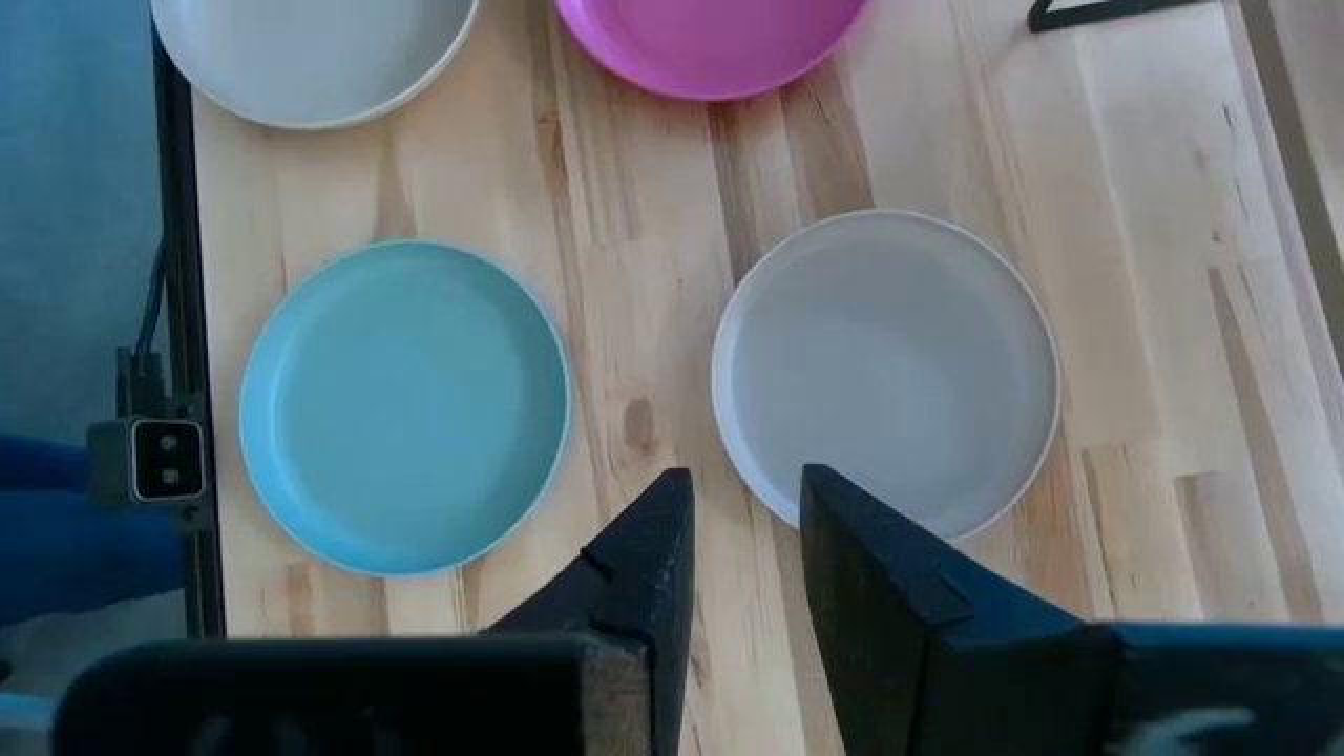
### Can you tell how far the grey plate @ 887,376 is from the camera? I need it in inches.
It's about 15.2 inches away.

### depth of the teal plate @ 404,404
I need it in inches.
Roughly 15.5 inches.

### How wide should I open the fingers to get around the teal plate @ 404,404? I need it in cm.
The teal plate @ 404,404: about 18.9 centimeters.

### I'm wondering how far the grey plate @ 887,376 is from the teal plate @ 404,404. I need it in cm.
Estimated: 27.7 centimeters.

